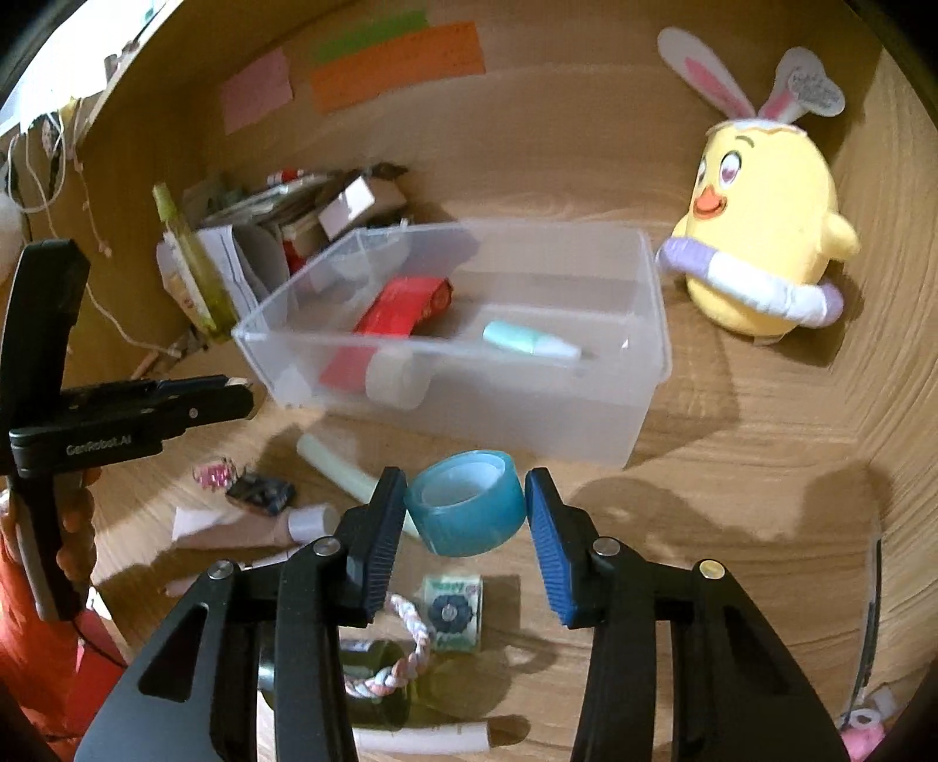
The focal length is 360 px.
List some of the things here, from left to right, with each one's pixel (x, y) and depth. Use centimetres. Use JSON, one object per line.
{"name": "white tube", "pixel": [198, 529], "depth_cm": 17.8}
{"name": "pink hair clip", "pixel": [213, 476], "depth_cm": 22.2}
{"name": "yellow-green bottle", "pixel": [216, 310], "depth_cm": 36.0}
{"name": "white tube", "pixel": [360, 485], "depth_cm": 18.7}
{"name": "braided rope ring", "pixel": [407, 669], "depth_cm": 9.0}
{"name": "clear plastic bin", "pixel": [595, 287], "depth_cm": 26.9}

